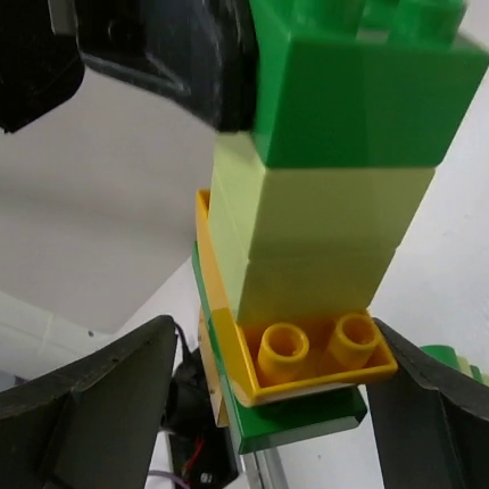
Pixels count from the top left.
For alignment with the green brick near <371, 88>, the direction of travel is right.
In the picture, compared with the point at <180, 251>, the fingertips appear lower.
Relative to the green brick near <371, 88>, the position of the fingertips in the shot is lower.
